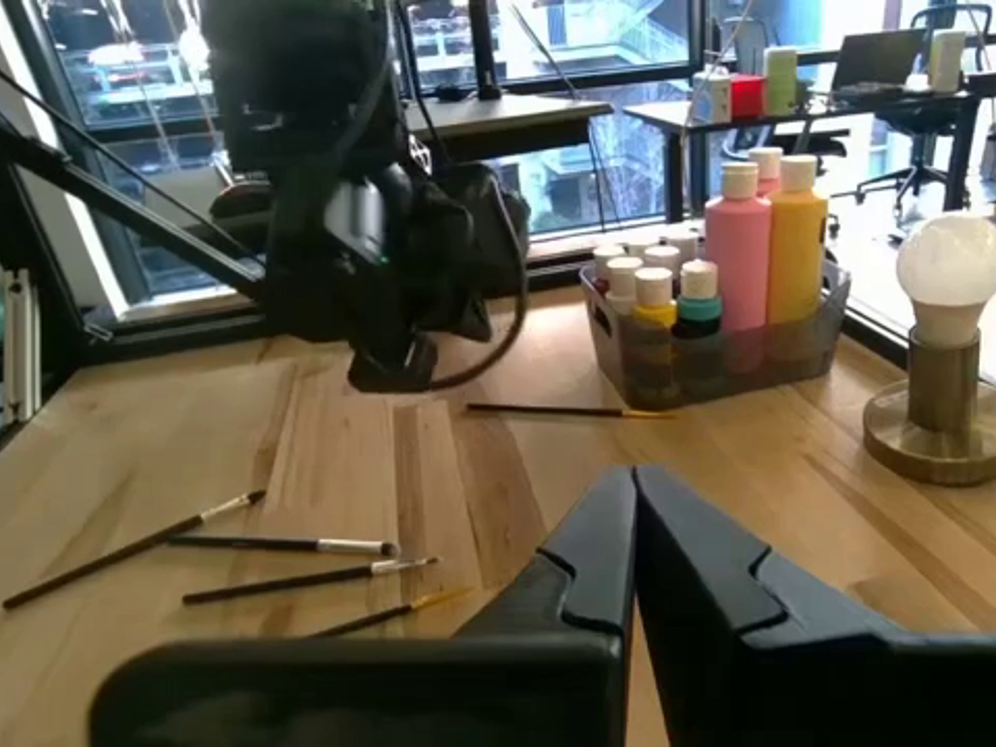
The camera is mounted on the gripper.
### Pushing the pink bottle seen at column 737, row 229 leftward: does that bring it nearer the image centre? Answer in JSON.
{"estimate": "yes"}

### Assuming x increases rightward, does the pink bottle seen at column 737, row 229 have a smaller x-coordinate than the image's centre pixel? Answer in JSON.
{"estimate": "no"}

